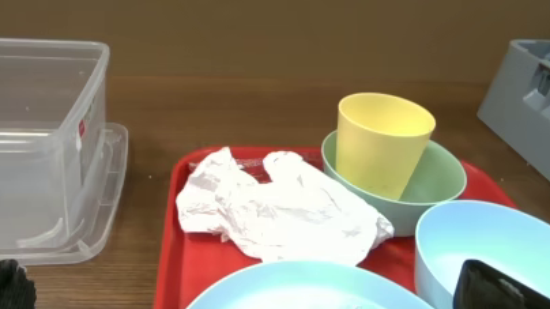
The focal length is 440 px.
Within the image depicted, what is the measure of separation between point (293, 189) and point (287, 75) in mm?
305

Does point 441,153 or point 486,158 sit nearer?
point 441,153

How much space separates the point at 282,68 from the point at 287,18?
0.237 ft

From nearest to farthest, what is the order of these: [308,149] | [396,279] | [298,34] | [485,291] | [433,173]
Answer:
[485,291], [396,279], [433,173], [308,149], [298,34]

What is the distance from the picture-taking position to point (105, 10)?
542 mm

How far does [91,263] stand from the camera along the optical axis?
0.317m

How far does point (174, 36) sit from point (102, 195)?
279mm

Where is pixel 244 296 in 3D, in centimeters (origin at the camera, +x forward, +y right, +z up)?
(29.2, -2.0, -9.2)

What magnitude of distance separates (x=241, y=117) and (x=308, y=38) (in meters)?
0.167

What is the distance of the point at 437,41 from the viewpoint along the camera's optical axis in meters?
0.636

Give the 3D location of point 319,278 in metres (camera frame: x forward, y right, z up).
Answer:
(0.309, 0.030, -0.084)

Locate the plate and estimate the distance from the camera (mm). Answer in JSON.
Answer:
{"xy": [257, 302], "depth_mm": 294}

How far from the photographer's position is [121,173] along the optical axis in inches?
15.92

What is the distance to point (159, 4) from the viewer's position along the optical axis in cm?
54.9

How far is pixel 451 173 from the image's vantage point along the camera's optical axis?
382 mm

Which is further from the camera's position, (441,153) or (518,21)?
(518,21)

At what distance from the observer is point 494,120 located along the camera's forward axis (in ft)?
1.823

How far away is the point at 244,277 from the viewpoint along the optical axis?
0.295 metres
